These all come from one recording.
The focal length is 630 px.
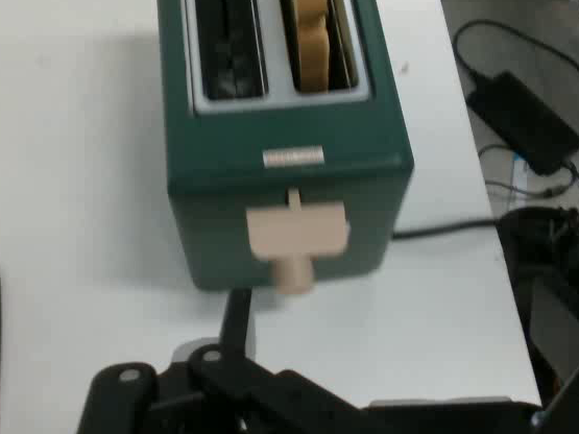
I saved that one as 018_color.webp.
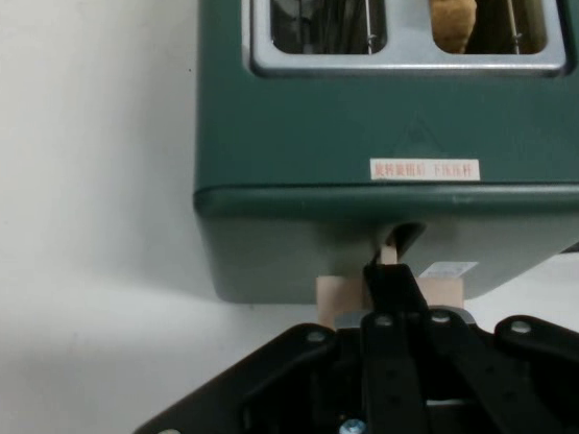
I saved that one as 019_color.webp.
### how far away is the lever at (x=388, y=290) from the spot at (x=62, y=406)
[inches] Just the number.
7.8

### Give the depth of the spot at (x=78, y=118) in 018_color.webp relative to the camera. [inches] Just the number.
20.0

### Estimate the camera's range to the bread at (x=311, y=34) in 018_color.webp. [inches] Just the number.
12.6

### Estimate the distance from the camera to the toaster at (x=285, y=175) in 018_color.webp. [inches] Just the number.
12.2

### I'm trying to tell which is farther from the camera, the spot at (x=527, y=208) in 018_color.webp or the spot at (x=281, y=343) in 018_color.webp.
spot at (x=527, y=208) in 018_color.webp

